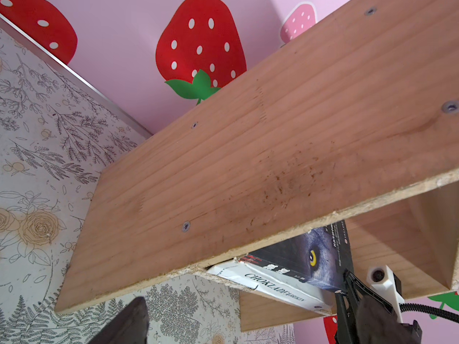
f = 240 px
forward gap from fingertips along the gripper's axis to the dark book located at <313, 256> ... 150 millimetres.
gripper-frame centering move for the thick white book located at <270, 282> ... Right 19 millimetres, down 126 millimetres.
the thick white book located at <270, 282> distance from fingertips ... 175 millimetres.
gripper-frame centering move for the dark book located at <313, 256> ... Right 72 millimetres, down 124 millimetres.
